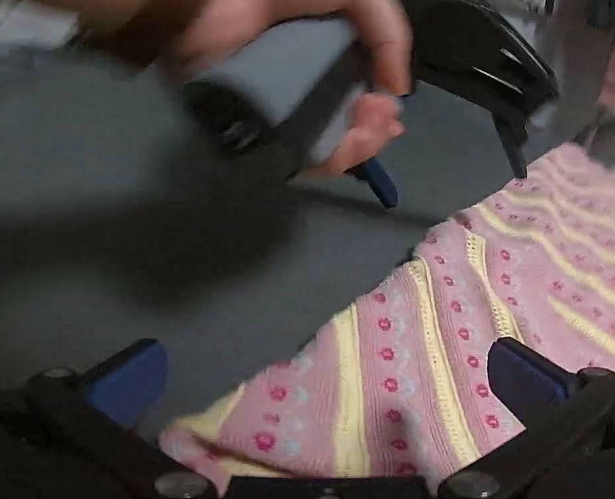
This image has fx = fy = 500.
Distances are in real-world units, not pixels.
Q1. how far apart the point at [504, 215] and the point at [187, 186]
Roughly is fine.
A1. 23 cm

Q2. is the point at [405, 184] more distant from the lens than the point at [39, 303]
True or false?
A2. true

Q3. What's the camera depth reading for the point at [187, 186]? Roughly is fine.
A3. 31 cm

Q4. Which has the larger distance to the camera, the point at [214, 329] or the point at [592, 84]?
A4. the point at [592, 84]

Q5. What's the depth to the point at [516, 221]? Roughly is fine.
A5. 35 cm

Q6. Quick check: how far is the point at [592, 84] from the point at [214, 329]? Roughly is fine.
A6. 161 cm

